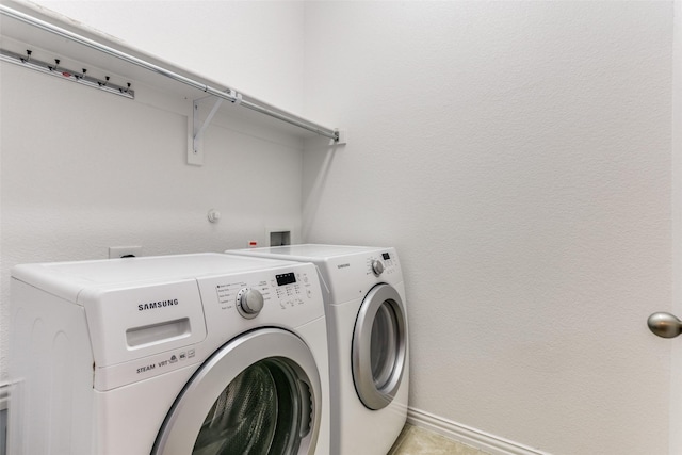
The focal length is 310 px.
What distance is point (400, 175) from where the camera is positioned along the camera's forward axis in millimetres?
1599

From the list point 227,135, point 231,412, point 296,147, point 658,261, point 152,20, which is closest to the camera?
point 231,412

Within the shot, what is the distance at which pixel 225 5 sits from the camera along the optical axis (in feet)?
5.08

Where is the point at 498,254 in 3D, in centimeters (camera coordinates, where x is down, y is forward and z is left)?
(11, 134, -67)

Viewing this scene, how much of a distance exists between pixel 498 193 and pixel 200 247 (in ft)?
4.42

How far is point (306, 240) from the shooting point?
197 centimetres

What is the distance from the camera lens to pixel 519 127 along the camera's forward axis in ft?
4.26

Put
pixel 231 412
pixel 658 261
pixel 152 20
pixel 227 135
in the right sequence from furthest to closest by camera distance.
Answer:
pixel 227 135
pixel 152 20
pixel 658 261
pixel 231 412

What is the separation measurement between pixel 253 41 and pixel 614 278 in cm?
197

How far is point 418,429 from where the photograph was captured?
58.7 inches

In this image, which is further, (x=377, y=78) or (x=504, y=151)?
(x=377, y=78)

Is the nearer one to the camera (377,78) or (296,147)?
(377,78)

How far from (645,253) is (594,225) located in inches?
6.6

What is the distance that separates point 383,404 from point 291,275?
73cm

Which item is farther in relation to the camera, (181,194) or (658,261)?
(181,194)

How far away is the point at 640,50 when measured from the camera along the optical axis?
1.09 m

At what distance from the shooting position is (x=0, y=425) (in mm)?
910

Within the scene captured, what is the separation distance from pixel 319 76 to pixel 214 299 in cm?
166

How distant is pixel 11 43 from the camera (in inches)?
36.8

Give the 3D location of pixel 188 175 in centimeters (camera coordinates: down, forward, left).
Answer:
(-23, 140, 68)

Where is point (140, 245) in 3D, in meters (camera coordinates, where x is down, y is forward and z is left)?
(0.07, 1.23, 0.79)

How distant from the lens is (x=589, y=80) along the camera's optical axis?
1.17 m

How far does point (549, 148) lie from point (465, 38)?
2.09ft
